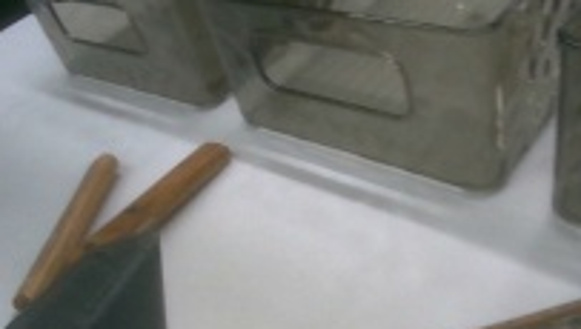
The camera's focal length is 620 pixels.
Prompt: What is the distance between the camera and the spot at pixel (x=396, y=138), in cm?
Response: roughly 26.9 centimetres

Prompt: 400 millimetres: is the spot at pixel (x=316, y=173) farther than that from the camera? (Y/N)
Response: N

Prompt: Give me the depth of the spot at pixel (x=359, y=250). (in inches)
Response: roughly 9.9 inches

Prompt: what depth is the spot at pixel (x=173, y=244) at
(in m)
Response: roughly 0.284 metres

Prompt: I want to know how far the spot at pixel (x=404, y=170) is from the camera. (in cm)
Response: roughly 27.8 centimetres

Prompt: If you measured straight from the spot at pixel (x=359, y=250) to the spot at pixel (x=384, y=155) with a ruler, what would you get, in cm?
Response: roughly 5.1 centimetres

